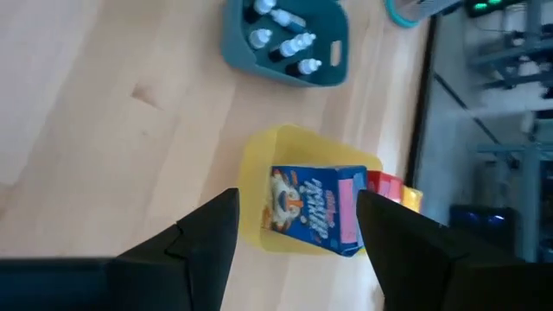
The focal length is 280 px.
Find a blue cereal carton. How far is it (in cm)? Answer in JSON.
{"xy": [309, 210], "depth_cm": 26.6}
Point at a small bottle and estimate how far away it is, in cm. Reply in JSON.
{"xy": [304, 67], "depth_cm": 33.6}
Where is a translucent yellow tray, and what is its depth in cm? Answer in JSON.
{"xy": [287, 145], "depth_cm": 35.6}
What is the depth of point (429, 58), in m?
0.59
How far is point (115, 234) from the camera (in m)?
0.24
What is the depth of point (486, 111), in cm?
322.9
